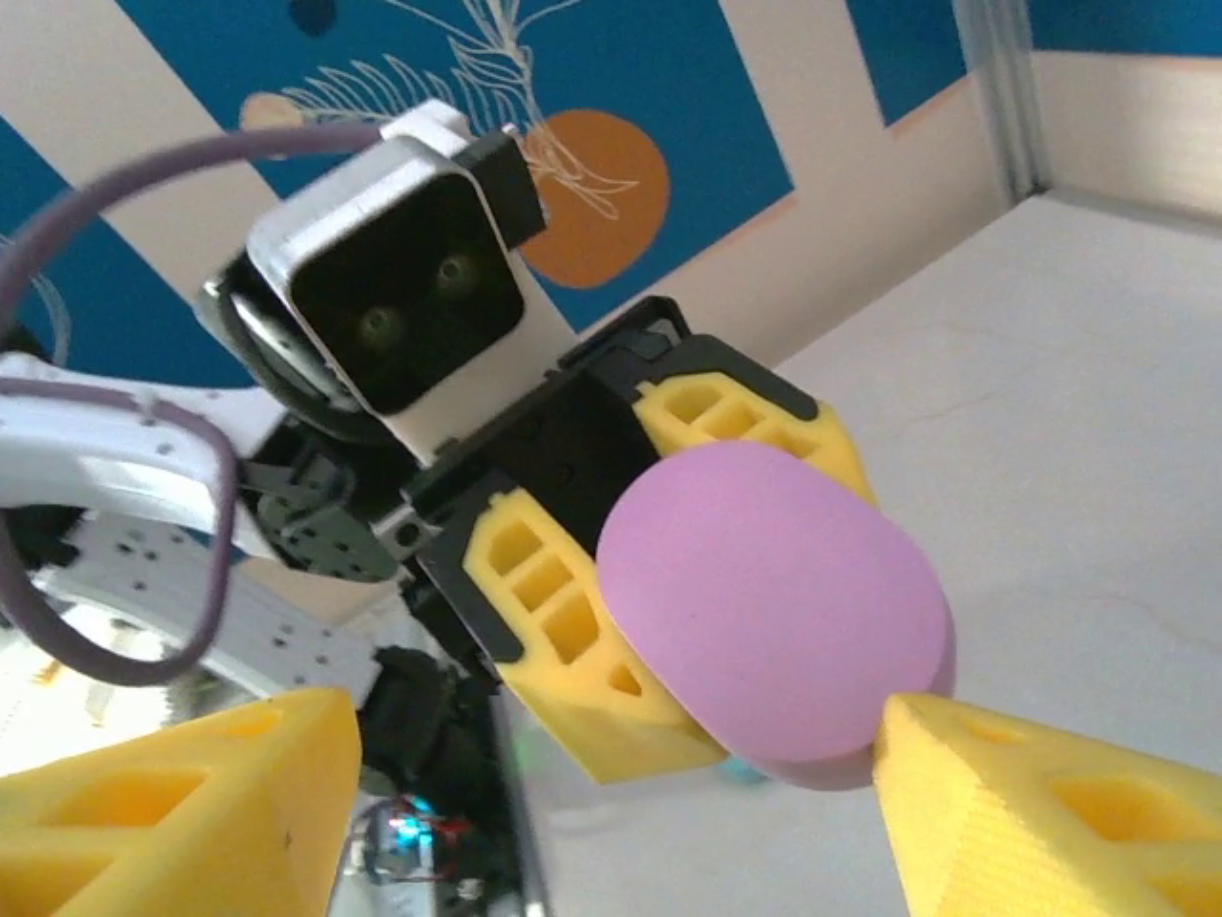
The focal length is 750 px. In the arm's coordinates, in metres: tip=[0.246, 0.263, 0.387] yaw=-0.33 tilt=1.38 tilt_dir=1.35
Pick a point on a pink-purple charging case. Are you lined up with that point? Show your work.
Pink-purple charging case: pixel (776, 614)
Where the gripper would land if lowered straight down: below the picture
Offset right in the picture ≈ 0.021 m
Offset up in the picture ≈ 0.017 m
Picture right, in the arm's axes = (cos(yaw), sin(yaw)) = (cos(-0.33), sin(-0.33)) = (0.946, -0.324)
Picture up, in the arm's axes = (-sin(yaw), cos(yaw)) = (0.324, 0.946)
Move = offset right × picture right + offset up × picture up = 0.021 × (0.946, -0.324) + 0.017 × (0.324, 0.946) = (0.025, 0.009) m
Target = tip + move = (0.246, 0.263) + (0.025, 0.009) = (0.271, 0.272) m
Length of the move = √(0.025² + 0.009²) = 0.027 m
Lined up (within 0.02 m)? 0.027 ≥ 0.02, so no
